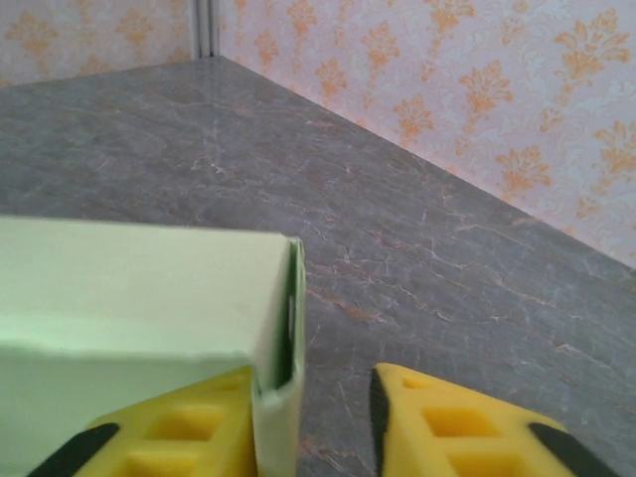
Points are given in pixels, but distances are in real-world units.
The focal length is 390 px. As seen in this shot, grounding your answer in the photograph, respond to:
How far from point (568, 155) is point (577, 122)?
3.2 centimetres

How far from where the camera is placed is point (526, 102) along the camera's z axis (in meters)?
0.384

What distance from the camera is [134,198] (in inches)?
13.56

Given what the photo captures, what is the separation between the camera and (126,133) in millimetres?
426

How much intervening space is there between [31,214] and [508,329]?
385 mm

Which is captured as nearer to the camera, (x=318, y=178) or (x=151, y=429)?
(x=151, y=429)

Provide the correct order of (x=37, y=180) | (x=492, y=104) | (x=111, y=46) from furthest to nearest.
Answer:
(x=111, y=46), (x=492, y=104), (x=37, y=180)

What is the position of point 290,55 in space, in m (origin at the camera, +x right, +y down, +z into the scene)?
(-0.047, -0.270, 0.580)

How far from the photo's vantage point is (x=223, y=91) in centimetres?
54.9

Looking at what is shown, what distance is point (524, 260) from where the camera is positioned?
0.354m

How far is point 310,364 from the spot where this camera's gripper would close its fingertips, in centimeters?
15.9

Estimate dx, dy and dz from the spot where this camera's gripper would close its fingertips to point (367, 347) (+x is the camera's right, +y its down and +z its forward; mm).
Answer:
(30, 40, 167)

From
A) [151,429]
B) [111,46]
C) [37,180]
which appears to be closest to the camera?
[151,429]

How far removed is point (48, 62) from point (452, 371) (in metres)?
0.655

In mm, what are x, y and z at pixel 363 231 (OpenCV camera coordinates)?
(37, -4, 354)

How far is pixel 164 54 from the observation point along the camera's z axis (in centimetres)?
66.2

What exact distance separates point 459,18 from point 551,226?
0.773 ft

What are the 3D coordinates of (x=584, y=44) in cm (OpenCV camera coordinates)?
(22.9, -16.6, 33.5)

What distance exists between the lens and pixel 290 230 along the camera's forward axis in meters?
0.341

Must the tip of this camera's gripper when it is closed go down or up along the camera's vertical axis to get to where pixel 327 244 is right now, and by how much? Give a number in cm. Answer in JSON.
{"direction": "up", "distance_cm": 2.7}

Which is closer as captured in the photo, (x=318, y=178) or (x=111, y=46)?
(x=318, y=178)

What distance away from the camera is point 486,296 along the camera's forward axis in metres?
0.312

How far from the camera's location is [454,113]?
440 mm

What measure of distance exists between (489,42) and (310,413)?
38.1 cm

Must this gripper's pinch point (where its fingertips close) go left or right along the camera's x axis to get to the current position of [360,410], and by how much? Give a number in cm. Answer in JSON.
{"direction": "right", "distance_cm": 2.2}

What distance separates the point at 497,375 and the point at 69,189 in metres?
0.375

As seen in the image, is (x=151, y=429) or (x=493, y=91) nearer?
(x=151, y=429)
